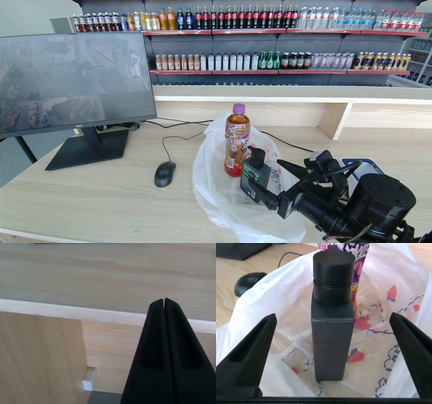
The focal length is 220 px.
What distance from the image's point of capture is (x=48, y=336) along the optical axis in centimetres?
61.4

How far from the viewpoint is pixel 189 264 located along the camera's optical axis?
0.346 metres

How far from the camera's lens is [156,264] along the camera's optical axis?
35.1 centimetres

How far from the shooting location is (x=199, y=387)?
0.207 feet

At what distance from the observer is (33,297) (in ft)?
0.956

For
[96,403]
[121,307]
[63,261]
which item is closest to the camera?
[121,307]

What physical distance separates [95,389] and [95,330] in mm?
423

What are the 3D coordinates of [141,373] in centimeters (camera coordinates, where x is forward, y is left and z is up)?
(7.2, -1.1, -1.7)

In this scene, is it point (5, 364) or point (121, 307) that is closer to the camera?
point (121, 307)

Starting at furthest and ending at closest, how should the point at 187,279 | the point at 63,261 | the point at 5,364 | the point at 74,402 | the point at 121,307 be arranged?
the point at 74,402 > the point at 5,364 > the point at 63,261 > the point at 187,279 > the point at 121,307

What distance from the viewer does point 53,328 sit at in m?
0.640

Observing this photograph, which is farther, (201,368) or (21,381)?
(21,381)

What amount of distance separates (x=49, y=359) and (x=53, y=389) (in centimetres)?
11.4

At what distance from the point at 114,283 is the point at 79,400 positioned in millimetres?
790

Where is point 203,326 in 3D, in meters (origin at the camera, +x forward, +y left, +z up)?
(0.246, -0.115, -0.004)

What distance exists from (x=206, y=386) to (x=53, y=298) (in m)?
0.250

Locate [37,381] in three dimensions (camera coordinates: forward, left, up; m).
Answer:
(0.597, 0.177, -0.150)

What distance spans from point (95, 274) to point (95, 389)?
3.061ft

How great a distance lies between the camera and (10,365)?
1.569 feet

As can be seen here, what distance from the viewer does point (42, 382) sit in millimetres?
622

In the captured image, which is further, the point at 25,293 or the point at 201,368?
the point at 25,293

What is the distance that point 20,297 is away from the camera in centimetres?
29.1

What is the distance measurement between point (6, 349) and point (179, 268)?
36.1 centimetres
